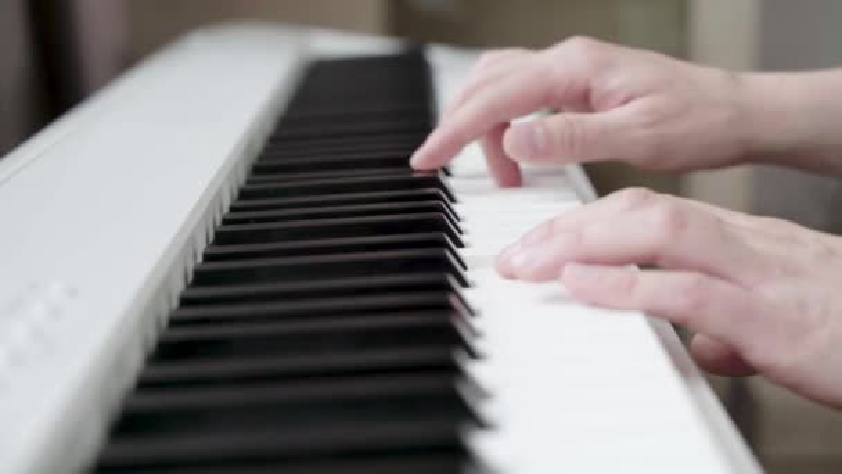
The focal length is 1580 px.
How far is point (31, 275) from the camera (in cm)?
45.8
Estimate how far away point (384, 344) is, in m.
0.435
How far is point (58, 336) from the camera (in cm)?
42.4
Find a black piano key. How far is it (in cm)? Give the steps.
Pixel: (292, 395)
Edges: (123, 406), (478, 390)
Apparent span = √((478 - 123)² + (406 - 390)²) = 355 px
True span ≈ 9.3 cm
Depth = focal length · true span / apparent span = 1580 · 9.3 / 355 = 41.4 cm
